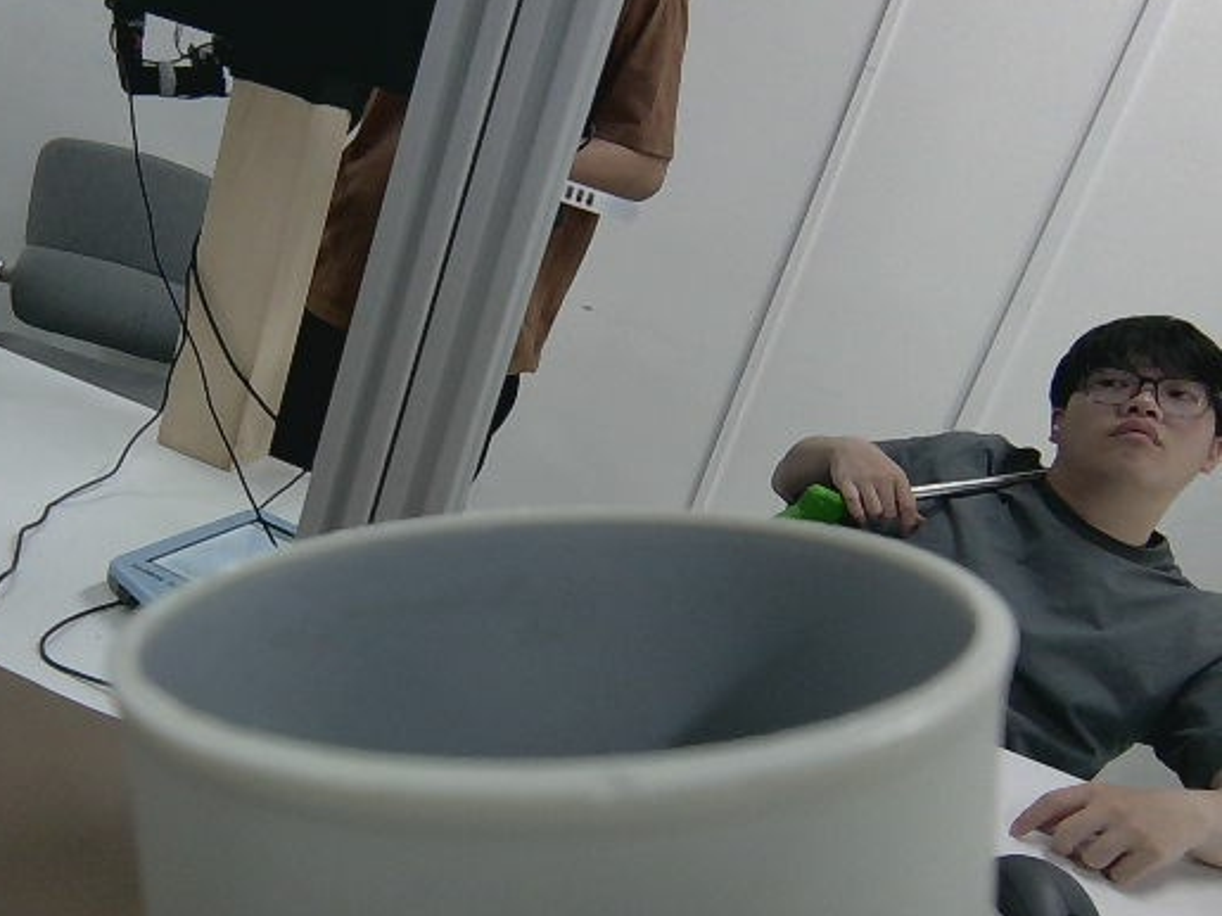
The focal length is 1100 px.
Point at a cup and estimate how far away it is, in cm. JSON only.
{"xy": [587, 779], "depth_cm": 7.8}
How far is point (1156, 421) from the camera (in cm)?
124.6
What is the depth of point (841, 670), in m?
0.130
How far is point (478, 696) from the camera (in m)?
0.148
